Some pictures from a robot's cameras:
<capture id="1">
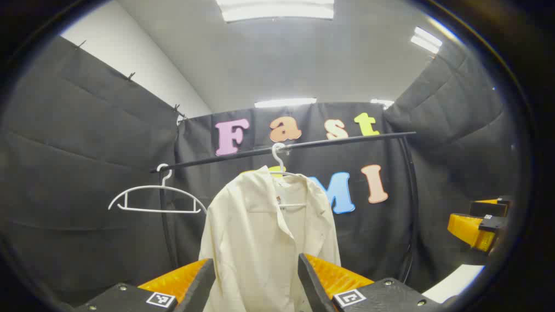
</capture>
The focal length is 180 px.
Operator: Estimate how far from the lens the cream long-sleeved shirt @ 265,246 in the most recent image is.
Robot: Approximately 388 mm.
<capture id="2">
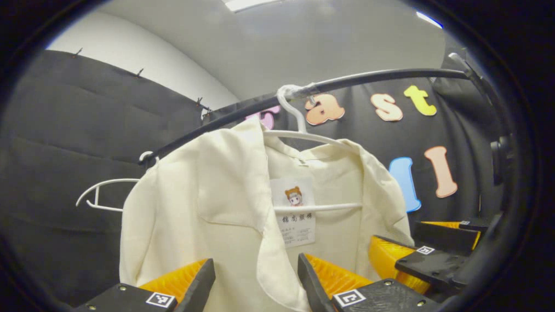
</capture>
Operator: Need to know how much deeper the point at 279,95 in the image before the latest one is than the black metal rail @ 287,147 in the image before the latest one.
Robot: Approximately 2478 mm.
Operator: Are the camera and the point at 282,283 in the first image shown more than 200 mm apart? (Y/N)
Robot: Y.
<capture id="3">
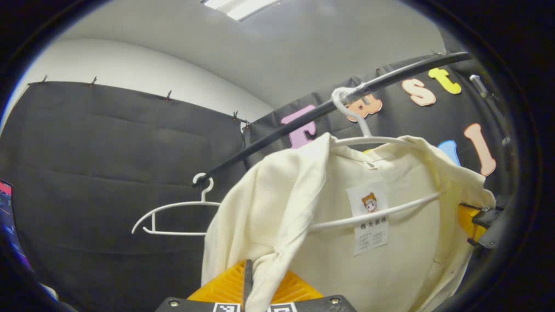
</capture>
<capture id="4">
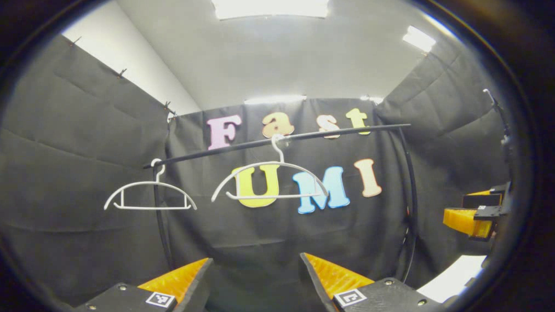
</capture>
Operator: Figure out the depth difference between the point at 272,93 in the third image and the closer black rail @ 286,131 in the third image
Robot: Approximately 2335 mm.
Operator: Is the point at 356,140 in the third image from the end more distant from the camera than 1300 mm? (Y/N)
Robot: N.
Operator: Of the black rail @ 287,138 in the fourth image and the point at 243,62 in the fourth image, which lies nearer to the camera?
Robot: The black rail @ 287,138 in the fourth image.
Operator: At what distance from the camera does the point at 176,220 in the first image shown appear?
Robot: Approximately 1023 mm.
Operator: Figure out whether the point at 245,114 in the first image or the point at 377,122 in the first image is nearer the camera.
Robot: The point at 377,122 in the first image.
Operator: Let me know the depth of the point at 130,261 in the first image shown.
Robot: Approximately 541 mm.
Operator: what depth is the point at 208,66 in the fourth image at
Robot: Approximately 2092 mm.
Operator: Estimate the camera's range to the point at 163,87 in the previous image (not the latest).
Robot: Approximately 1218 mm.
